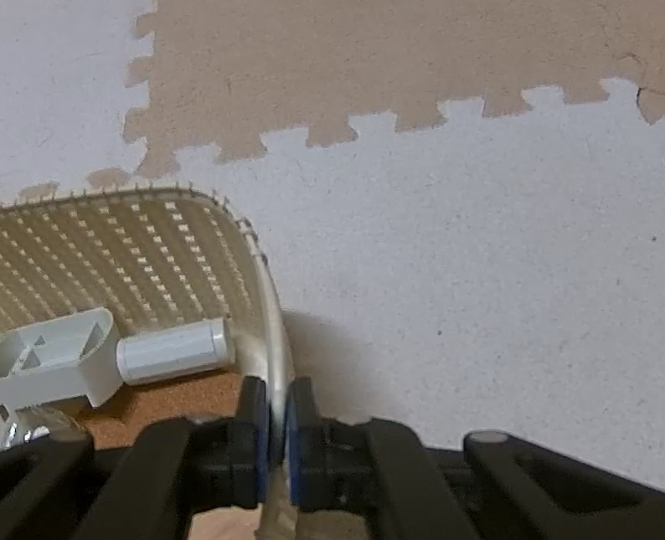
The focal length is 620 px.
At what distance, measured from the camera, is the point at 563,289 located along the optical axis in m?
0.264

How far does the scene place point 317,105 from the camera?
0.330 m

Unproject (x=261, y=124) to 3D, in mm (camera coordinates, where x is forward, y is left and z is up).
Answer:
(329, 38, 79)

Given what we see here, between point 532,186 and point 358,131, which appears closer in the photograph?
point 532,186

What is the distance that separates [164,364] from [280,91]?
0.175 m

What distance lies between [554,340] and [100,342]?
189 mm

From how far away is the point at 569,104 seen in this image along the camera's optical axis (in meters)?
0.311

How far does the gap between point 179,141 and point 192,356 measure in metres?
0.143

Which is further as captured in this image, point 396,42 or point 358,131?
point 396,42

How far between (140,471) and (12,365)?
0.212 meters

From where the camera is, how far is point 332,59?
34.6cm

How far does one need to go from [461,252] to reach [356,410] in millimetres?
86

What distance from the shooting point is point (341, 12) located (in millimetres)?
366

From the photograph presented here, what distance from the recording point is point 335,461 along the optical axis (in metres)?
0.097

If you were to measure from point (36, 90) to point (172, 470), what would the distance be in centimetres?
37.4

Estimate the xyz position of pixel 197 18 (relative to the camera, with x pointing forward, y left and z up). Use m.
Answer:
(0.383, 0.088, 0.167)

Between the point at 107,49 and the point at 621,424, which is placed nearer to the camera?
the point at 621,424

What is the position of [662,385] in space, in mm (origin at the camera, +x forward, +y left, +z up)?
(237, -142, -51)

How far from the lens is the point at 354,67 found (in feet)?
1.120

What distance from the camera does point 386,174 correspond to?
11.96 inches

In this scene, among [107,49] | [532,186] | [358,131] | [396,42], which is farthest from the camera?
[107,49]

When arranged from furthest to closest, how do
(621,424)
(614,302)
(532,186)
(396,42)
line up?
(396,42)
(532,186)
(614,302)
(621,424)

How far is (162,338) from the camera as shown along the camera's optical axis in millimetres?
241
